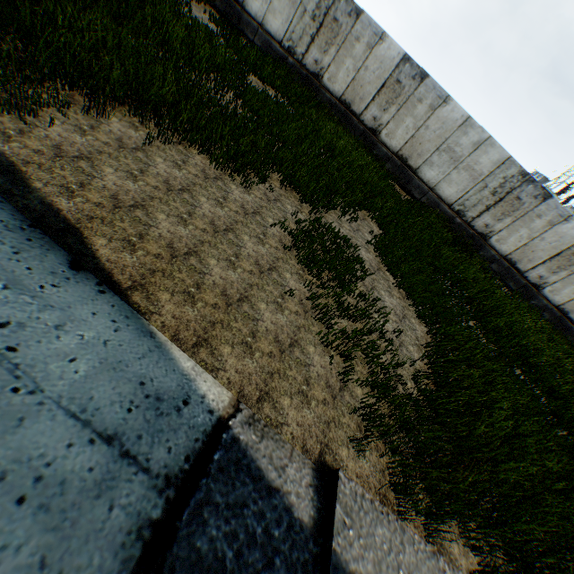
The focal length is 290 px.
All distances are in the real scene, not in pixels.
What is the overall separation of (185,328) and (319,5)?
50.3 feet

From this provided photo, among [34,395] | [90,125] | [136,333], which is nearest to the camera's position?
[34,395]

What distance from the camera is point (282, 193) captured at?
6.87 metres

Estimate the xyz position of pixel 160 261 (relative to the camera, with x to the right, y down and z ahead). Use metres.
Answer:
(-1.67, -0.34, 3.78)

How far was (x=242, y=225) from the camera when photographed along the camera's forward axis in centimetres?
523

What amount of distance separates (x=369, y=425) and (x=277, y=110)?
9.76m

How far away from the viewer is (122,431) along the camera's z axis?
2.26 m

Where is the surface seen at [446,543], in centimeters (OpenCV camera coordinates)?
(208, 335, 376)

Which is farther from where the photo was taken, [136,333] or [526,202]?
[526,202]

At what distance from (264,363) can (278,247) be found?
2.47 meters

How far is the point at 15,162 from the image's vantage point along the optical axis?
11.2 ft

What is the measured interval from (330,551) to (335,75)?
1607 centimetres

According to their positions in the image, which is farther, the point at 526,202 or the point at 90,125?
the point at 526,202

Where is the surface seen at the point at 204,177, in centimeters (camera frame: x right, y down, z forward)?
(-156, -208, 545)

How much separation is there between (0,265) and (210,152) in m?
4.37

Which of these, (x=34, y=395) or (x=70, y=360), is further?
(x=70, y=360)

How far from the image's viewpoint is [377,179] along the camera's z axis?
11.0 metres

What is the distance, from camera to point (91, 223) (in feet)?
11.6

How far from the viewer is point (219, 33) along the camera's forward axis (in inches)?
447

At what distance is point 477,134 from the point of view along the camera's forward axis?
12203mm

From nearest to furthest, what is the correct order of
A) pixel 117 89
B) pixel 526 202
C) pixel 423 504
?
1. pixel 423 504
2. pixel 117 89
3. pixel 526 202

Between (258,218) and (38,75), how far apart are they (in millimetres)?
3893

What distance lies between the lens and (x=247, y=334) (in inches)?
153
